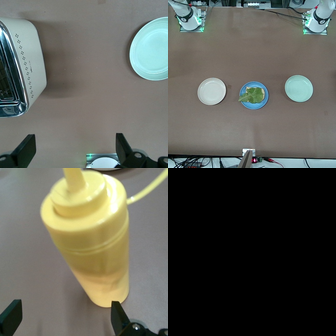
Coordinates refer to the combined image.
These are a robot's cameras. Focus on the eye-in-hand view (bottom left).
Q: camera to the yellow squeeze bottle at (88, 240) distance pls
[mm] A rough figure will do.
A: Around 94 mm
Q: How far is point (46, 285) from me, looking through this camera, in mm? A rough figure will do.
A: Around 262 mm
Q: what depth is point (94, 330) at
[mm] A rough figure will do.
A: Around 205 mm
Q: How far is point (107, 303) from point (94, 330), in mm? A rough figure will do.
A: Around 42 mm
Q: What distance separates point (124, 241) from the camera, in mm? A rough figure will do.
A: Around 117 mm
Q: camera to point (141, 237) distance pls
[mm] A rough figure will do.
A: Around 270 mm
